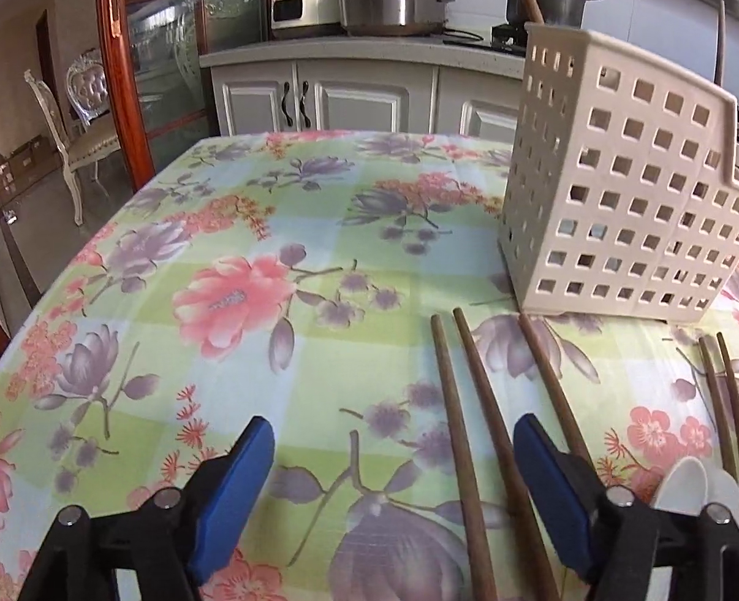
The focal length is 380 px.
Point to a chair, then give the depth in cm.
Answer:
[92, 141], 174.5 cm

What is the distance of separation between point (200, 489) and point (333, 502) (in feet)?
0.224

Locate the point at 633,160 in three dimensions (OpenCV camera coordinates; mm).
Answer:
(112, -62, 125)

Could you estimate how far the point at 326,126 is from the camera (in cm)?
88.9

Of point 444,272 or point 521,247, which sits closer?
point 521,247

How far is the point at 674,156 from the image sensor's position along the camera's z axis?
117 millimetres

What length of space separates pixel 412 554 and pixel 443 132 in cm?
78.2

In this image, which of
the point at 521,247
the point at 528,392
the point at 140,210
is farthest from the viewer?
the point at 140,210

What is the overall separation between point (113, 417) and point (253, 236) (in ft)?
0.513

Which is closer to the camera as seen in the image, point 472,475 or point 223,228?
point 472,475

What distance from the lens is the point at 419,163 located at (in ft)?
1.154

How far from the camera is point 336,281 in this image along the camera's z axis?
22.1 centimetres

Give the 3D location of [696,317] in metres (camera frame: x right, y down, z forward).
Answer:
(0.213, 0.007, 0.179)

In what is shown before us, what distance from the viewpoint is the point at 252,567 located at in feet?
0.353

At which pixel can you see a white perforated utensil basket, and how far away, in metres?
(629, 191), 0.136 metres

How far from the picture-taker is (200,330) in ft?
0.638

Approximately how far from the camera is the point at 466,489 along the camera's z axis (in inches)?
5.09

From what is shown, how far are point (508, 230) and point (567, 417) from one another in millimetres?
119

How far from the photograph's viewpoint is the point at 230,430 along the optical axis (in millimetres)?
150
